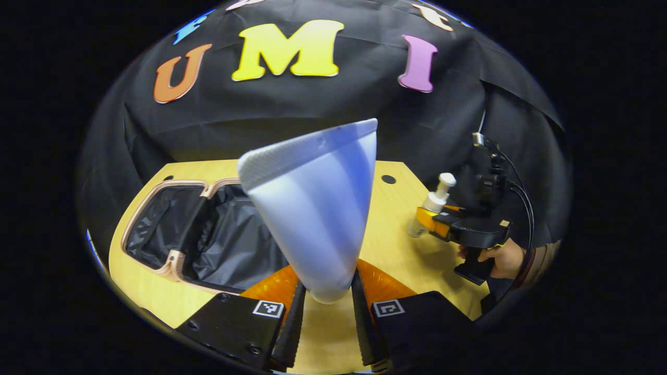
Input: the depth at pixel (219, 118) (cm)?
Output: Around 42.7cm.
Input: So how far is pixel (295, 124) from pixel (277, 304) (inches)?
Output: Around 21.5in.
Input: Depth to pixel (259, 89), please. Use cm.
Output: Around 39.6cm.
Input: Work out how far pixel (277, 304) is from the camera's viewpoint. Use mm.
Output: Around 63mm.
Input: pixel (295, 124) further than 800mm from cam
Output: No.
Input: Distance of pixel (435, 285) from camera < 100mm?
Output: No.
